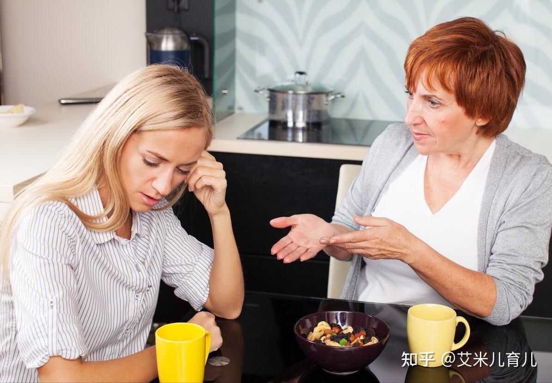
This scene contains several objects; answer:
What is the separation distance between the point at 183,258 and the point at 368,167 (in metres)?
0.58

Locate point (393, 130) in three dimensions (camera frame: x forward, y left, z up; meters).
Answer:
(1.70, -0.31, 0.16)

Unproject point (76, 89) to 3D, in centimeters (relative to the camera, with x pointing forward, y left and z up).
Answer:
(295, 92, 47)

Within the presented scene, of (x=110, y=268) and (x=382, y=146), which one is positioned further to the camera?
(x=382, y=146)

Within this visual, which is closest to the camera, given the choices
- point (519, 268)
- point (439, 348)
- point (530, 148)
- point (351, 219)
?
point (439, 348)

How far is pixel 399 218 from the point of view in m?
1.57

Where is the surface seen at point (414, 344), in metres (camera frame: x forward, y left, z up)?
(1.04, -0.22, -0.25)

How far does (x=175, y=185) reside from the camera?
1.19 meters

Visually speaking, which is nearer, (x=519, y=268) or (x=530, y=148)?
(x=519, y=268)

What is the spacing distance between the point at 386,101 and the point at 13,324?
194 centimetres

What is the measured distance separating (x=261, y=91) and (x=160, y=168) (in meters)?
1.57

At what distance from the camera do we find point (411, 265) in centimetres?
131

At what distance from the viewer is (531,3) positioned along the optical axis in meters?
2.50

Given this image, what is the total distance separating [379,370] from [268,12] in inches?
78.5

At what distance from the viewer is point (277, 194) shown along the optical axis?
2.32m

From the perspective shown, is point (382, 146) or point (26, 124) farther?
point (26, 124)

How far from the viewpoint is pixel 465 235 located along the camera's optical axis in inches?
58.5

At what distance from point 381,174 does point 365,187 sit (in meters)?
0.06

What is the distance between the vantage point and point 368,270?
5.29 feet

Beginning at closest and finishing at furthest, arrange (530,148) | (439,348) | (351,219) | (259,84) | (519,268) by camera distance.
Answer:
(439,348) < (519,268) < (351,219) < (530,148) < (259,84)

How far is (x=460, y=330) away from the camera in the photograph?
1.20 meters

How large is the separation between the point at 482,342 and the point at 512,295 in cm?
19

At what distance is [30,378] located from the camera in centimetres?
112
